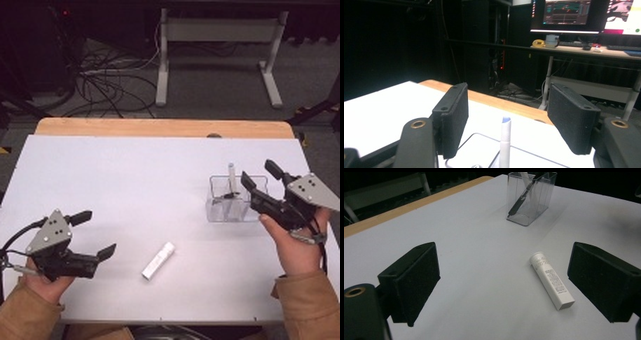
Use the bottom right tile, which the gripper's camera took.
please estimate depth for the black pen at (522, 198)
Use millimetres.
Around 310 mm.
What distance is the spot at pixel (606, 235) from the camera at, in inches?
It's about 12.3 in away.
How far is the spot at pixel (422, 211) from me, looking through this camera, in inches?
That's 16.1 in.
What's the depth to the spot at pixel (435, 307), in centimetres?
20.5 cm or so.
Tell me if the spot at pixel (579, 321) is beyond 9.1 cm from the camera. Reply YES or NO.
YES
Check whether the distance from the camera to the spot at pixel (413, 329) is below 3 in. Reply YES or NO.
NO
